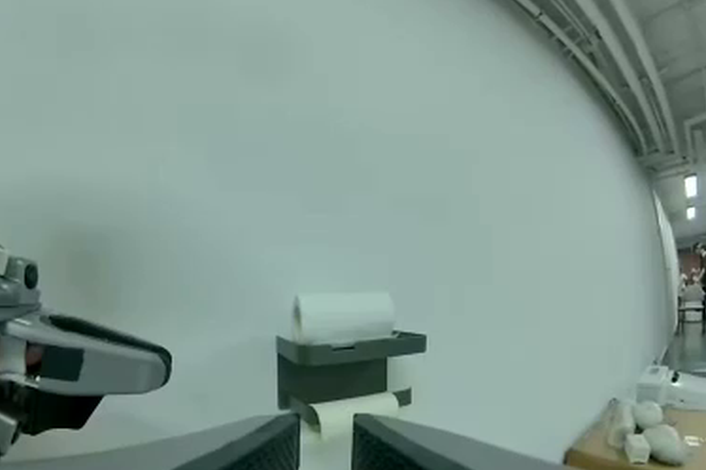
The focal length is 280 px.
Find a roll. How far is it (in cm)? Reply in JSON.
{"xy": [344, 316], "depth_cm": 29.9}
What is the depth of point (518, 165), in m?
0.572
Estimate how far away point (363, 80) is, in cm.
43.0
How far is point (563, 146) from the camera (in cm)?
70.1
